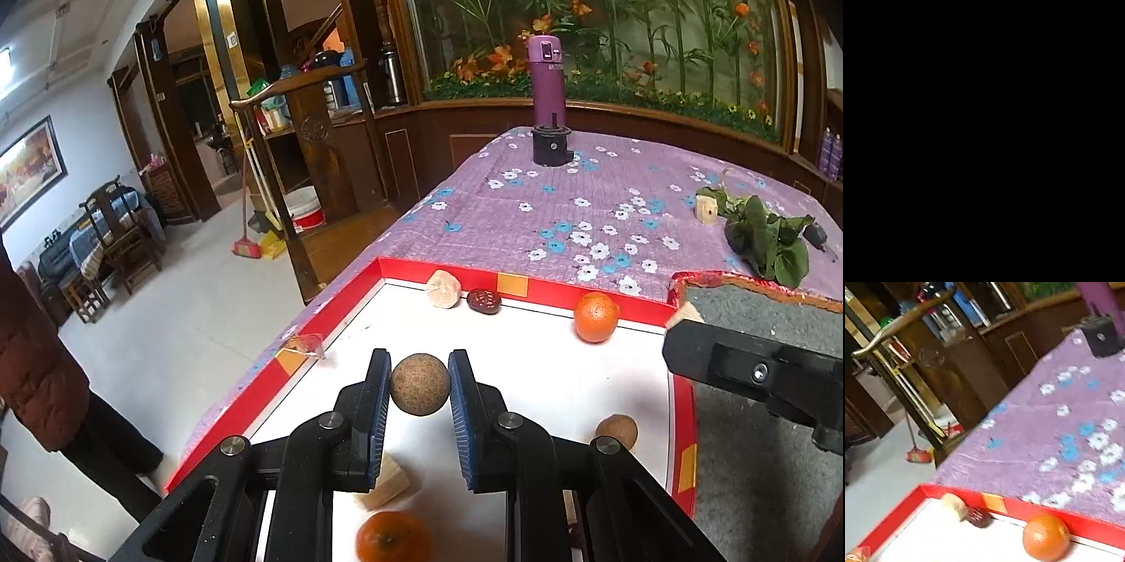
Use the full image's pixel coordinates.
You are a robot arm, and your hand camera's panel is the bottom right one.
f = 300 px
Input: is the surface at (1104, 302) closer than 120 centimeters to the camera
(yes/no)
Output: yes
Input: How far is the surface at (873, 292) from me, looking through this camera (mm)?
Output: The surface at (873, 292) sits about 2032 millimeters away.
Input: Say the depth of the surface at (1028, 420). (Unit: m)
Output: 0.411 meters, roughly.
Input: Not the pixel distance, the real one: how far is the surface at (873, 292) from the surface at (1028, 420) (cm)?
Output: approx 210.0 centimeters
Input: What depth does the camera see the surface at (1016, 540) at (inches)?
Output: It's about 9.3 inches away.
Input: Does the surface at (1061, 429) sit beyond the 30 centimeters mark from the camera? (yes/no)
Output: yes
